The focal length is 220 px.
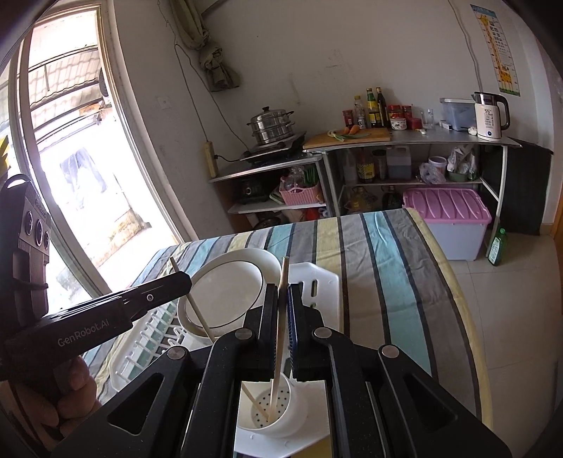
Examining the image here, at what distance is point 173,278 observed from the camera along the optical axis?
14.4cm

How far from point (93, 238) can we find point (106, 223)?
0.395m

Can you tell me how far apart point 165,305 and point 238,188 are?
118.4 centimetres

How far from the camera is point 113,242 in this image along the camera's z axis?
2.820 m

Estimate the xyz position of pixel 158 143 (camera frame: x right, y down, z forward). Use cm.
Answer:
(-66.3, -50.4, 97.0)

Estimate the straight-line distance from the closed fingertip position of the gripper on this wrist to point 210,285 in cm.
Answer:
20.6

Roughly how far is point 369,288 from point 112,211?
3549mm

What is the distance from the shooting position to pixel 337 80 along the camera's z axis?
3.536 feet

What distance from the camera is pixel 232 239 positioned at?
0.525 m

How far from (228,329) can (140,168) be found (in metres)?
1.198

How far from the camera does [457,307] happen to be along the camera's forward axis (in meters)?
0.203

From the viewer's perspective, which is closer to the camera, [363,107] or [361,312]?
[361,312]

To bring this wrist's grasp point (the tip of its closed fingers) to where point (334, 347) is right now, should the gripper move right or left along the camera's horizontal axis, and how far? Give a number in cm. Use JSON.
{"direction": "right", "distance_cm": 1.9}

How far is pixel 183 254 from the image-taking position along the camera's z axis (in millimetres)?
546

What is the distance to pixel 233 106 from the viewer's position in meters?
1.413

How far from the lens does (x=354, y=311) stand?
0.268 metres

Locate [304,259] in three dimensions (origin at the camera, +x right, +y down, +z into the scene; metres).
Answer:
(0.045, 0.042, 0.388)

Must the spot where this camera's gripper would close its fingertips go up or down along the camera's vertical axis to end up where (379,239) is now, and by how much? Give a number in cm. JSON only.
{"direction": "up", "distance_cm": 3.2}

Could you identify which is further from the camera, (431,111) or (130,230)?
(130,230)

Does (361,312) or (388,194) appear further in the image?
(388,194)

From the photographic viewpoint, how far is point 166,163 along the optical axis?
1.036 m

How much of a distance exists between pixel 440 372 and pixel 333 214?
42.43 inches

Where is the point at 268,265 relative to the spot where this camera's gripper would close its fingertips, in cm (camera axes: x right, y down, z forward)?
(-1.6, 0.2, 15.3)

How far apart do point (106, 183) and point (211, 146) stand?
1.911m

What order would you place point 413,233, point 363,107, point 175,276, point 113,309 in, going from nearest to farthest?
point 113,309 → point 175,276 → point 413,233 → point 363,107

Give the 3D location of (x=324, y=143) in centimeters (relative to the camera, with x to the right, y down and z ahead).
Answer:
(21.4, -44.4, 96.2)

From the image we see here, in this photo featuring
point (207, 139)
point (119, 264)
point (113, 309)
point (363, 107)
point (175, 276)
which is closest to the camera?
point (113, 309)
